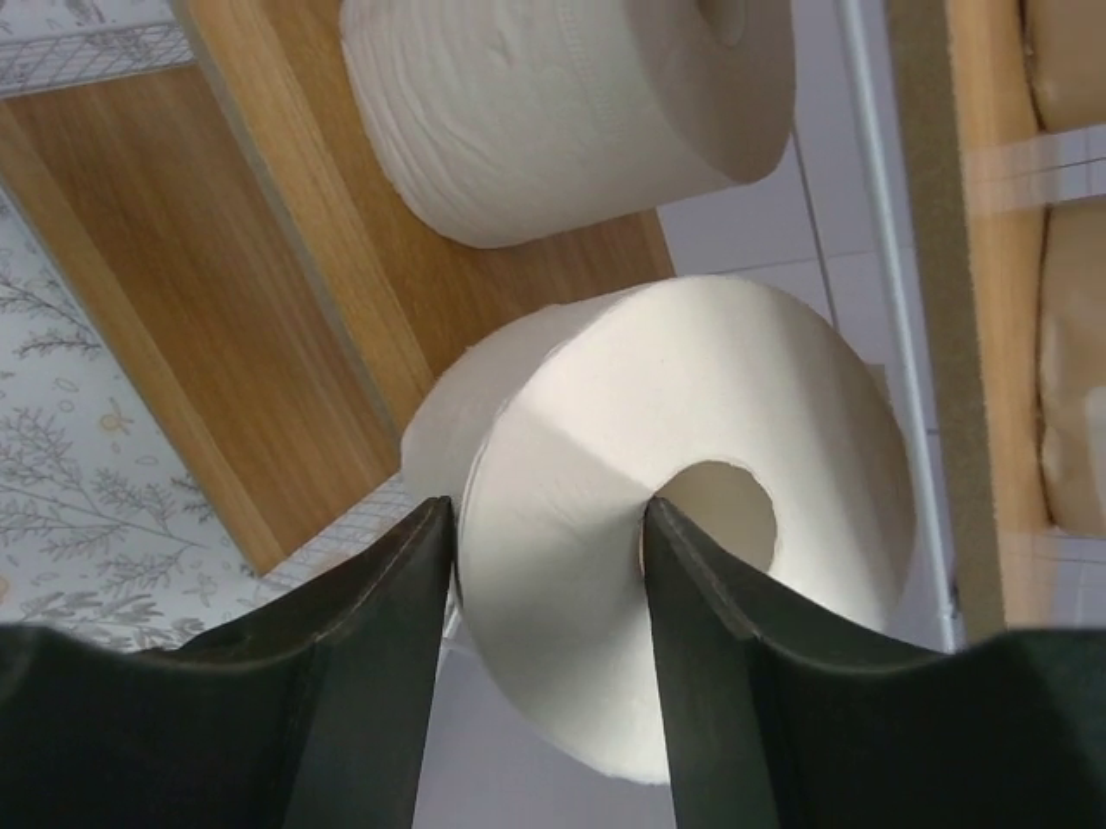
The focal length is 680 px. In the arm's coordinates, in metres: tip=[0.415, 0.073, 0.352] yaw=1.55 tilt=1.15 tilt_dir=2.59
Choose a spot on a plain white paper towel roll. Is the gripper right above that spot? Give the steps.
Plain white paper towel roll: pixel (709, 384)
Going straight down, the gripper lands at: (547, 509)
Offset right in the picture ≈ 0.012 m
Offset up in the picture ≈ 0.026 m
Picture right, in the arm's axes = (cos(yaw), sin(yaw)) = (cos(1.55), sin(1.55)) = (0.021, 1.000)
Picture up, in the arm's axes = (-sin(yaw), cos(yaw)) = (-1.000, 0.021)
Move = offset right × picture right + offset up × picture up = 0.012 × (0.021, 1.000) + 0.026 × (-1.000, 0.021) = (-0.026, 0.013) m
New position = tip + move = (0.415, 0.073) + (-0.026, 0.013) = (0.389, 0.086) m
Distance to move = √((-0.026)² + 0.013²) = 0.029 m
Lined up (within 0.02 m)? 0.029 ≥ 0.02, so no
